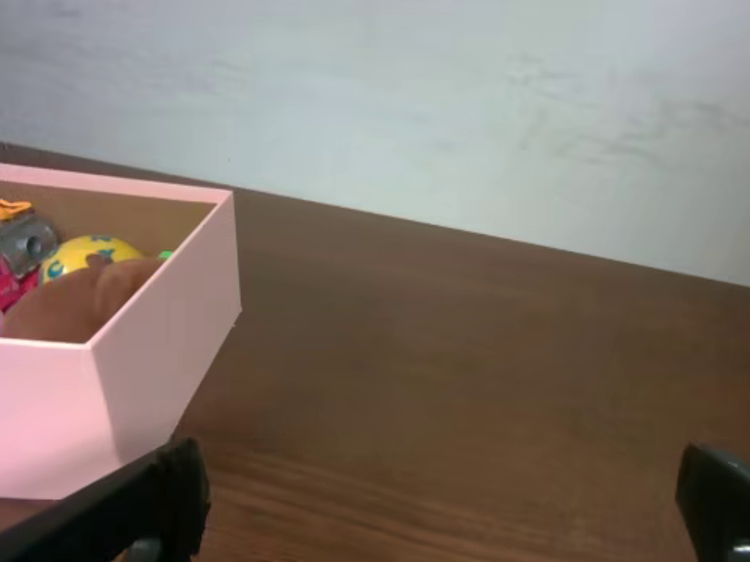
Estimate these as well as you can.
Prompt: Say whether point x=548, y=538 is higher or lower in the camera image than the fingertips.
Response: Lower

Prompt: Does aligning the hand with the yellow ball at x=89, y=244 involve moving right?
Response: Nope

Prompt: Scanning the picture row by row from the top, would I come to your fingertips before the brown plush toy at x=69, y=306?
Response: Nope

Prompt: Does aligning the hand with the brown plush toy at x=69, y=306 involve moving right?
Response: Nope

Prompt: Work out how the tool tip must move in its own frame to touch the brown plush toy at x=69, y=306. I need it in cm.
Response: 20.8 centimeters left; 5.6 centimeters down; 17.0 centimeters forward

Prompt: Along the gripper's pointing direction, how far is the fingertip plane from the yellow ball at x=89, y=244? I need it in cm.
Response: 24.8 centimeters

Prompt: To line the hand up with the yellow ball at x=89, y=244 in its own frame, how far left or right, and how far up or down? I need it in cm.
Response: 24.7 centimeters left; 4.9 centimeters down

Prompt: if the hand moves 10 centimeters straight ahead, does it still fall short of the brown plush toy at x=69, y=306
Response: Yep

